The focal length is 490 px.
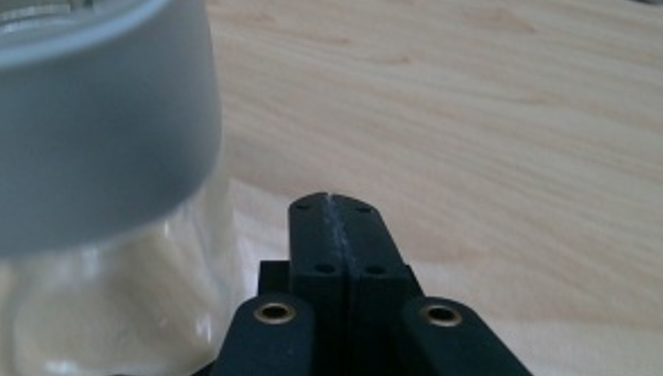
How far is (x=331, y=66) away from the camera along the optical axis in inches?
9.64

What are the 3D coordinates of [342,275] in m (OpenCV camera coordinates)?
(0.002, 0.015, 0.082)

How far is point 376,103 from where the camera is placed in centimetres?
22.6

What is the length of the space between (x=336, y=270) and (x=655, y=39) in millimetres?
274

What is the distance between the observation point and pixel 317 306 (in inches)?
3.13

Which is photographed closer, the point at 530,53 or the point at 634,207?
the point at 634,207

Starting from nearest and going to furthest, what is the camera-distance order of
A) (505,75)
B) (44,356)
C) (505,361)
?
(505,361) < (44,356) < (505,75)

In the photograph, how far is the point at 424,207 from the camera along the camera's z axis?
0.603 feet

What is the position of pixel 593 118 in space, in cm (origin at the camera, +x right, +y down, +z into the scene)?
(11.4, -3.0, 22.7)

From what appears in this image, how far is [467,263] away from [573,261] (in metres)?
0.036

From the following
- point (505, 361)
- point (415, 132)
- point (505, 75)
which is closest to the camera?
point (505, 361)

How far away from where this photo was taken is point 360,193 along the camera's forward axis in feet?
0.613

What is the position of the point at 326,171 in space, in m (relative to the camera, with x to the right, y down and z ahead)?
(-0.002, -0.006, 0.194)

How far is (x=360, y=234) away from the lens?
9.5 centimetres

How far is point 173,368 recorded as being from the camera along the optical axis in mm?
127

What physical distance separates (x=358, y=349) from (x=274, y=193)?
0.111 m

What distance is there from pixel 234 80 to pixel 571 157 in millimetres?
150

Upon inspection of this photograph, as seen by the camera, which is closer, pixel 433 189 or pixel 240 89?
pixel 433 189

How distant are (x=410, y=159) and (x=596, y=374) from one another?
9.7cm

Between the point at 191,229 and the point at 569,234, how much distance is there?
13.3 cm

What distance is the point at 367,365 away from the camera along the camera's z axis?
0.079 m

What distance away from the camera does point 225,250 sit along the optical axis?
0.164 m
